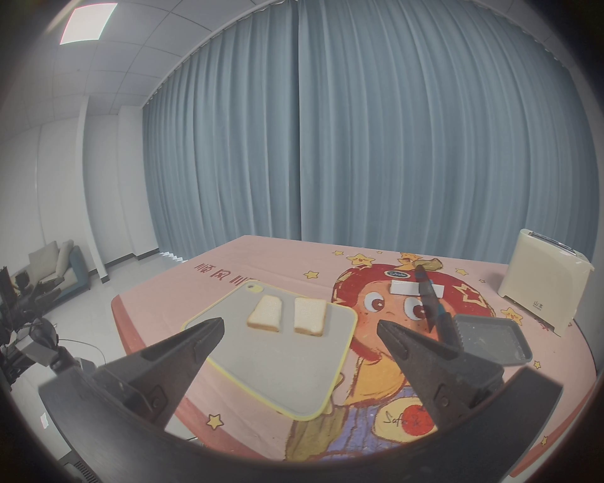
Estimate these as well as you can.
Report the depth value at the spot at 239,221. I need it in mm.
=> 1441 mm
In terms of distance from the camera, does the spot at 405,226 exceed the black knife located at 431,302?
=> Yes
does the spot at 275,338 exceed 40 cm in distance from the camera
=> No
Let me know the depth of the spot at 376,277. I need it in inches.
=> 14.7 in
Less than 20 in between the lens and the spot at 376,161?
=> No
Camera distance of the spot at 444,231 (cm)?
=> 80.2 cm
